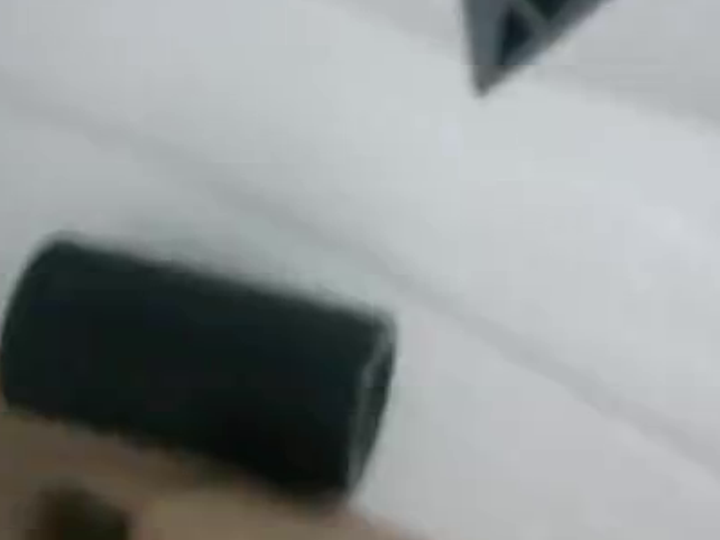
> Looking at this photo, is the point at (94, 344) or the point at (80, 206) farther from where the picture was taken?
point at (80, 206)
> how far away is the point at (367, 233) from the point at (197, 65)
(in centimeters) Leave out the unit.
5.0
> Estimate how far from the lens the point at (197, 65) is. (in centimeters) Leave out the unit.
16.7
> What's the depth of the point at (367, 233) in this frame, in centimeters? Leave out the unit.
17.2
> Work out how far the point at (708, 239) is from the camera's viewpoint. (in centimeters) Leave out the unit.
17.8
